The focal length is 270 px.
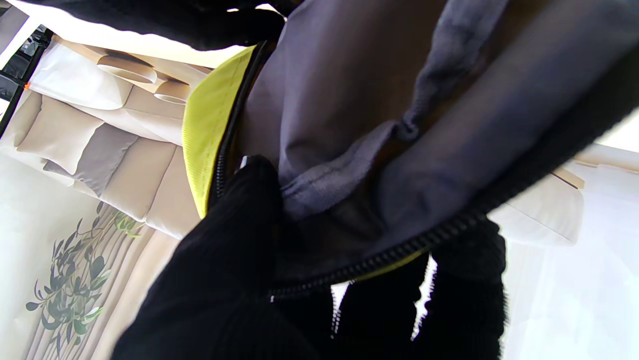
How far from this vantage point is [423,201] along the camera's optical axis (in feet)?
0.258

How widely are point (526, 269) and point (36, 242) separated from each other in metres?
1.123

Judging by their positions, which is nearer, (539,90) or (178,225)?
(539,90)

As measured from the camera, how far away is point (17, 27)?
1051 millimetres

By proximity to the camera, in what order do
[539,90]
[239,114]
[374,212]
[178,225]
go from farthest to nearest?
[178,225] → [239,114] → [374,212] → [539,90]

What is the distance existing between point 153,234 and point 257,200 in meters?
0.631

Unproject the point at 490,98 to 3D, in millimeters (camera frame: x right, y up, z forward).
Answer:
(48, 23, 71)

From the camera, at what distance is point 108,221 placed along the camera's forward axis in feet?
2.244

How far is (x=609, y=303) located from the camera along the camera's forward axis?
0.410 m

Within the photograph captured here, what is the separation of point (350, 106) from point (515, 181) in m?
0.056

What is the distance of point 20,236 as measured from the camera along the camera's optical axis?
73.6 centimetres

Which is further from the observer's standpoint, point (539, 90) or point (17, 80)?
point (17, 80)

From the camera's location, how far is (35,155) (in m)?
0.813

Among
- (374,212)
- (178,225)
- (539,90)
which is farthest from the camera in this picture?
(178,225)

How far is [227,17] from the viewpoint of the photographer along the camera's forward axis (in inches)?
5.88

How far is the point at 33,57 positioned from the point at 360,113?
1.259 m

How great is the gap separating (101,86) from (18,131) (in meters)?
0.305

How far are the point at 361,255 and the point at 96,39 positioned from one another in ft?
3.083

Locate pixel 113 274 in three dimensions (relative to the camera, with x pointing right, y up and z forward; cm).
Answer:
(-43.7, -20.2, 61.5)

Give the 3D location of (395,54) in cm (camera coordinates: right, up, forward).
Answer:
(3.2, 4.7, 9.8)

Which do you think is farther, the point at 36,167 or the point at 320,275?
the point at 36,167

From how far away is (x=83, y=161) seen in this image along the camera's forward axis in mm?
796

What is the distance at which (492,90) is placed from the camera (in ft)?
0.233
